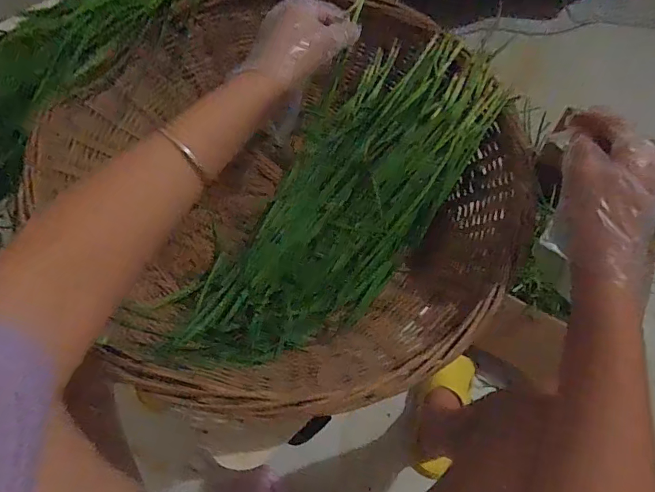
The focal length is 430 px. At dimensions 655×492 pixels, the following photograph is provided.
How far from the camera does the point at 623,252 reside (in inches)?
12.36

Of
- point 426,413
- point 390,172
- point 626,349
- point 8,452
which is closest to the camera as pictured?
point 8,452

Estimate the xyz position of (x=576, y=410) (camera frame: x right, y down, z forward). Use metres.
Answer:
(0.192, 0.127, 0.331)

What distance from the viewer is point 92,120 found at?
0.486 m

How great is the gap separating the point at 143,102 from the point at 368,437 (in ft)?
2.209

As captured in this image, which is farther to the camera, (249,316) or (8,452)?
(249,316)

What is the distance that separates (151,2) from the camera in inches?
19.22

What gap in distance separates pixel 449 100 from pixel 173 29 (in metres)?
0.334

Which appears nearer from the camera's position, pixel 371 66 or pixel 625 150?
pixel 625 150

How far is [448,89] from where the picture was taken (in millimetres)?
465

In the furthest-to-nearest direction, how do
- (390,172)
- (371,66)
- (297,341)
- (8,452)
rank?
(371,66), (390,172), (297,341), (8,452)

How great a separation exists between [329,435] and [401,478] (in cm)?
14.8

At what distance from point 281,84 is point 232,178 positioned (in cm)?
14.8

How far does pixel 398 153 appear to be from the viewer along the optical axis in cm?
46.1

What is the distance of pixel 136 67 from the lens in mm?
504

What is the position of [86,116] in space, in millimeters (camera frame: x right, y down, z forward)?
(-269, -144, 480)

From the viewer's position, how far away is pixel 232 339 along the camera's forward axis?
0.402m

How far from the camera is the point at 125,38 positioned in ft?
1.597

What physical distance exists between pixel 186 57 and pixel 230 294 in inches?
12.20

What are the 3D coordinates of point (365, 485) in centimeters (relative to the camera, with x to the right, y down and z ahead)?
(6.9, 43.5, 77.9)

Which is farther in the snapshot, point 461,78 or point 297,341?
point 461,78

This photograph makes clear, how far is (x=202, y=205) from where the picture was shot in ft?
1.582

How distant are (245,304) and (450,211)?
24.7 cm
